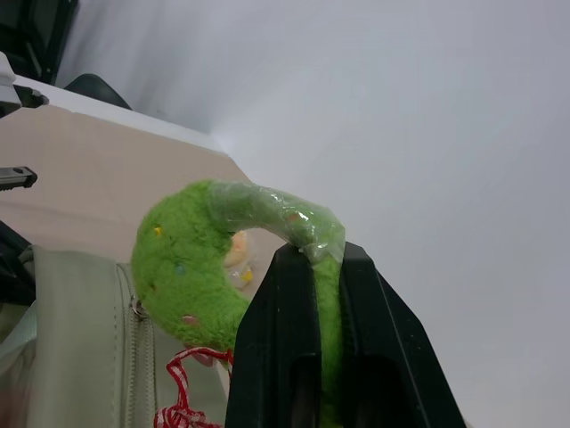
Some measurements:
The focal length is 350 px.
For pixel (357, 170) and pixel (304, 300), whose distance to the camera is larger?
Pixel (357, 170).

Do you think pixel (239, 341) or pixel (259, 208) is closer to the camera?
Pixel (239, 341).

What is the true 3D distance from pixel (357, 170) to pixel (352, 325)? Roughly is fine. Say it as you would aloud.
Six hundred forty-two millimetres.

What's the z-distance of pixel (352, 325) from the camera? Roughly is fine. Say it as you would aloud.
Sixty-three millimetres.

